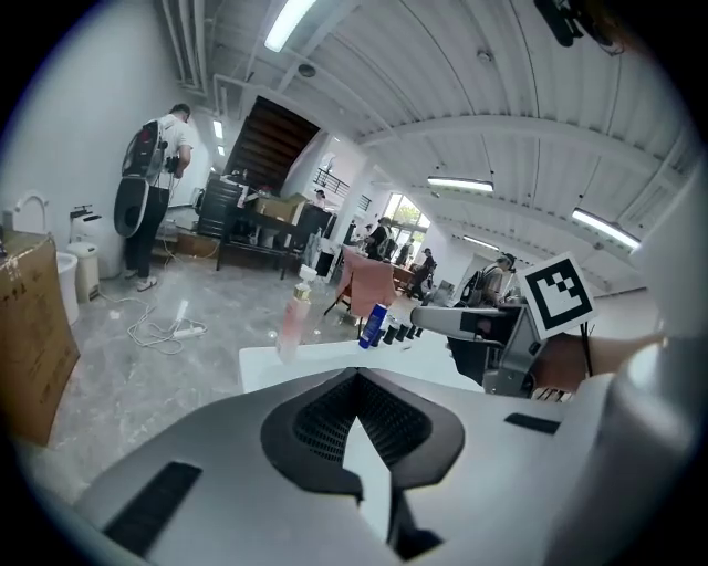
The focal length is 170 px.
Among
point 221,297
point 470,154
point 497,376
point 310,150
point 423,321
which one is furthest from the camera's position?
point 310,150

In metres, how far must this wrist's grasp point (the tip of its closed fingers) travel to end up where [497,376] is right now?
0.136

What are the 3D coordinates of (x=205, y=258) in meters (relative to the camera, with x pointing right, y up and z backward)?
(-2.228, 0.382, -2.002)

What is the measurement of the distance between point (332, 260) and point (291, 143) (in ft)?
8.914

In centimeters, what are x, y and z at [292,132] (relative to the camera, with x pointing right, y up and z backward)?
(-123.5, 304.6, -255.7)

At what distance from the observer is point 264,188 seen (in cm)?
240.4

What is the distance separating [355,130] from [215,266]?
3.327m

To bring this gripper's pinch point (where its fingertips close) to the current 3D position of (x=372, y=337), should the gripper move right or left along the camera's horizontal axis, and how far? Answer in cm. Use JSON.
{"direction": "right", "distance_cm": 6.1}

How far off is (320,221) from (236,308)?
2354 millimetres

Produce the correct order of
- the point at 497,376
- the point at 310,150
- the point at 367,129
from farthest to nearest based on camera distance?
the point at 310,150 > the point at 367,129 > the point at 497,376

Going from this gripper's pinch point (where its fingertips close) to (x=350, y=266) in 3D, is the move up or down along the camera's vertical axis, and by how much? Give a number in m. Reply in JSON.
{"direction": "up", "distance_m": 0.218}

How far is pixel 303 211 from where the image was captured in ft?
9.632

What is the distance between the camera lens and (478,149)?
1.688 meters

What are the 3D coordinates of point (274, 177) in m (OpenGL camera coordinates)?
(-1.994, 2.677, -3.564)

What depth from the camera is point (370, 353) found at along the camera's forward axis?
25.12 inches

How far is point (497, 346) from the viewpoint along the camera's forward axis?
0.126 m

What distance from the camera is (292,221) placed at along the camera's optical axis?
287.2 centimetres

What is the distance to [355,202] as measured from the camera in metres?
3.219

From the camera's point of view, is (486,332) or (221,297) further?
(221,297)

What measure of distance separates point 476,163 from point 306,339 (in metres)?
3.454

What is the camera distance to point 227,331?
109.7 centimetres

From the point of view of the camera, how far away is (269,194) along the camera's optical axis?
8.066ft

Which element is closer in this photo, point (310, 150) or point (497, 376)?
point (497, 376)

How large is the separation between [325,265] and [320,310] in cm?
105.4

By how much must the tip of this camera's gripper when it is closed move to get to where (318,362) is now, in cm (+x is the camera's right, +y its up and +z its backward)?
(-12.1, -19.3, -38.0)

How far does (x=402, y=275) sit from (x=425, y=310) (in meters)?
4.761

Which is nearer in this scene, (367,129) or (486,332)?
(486,332)
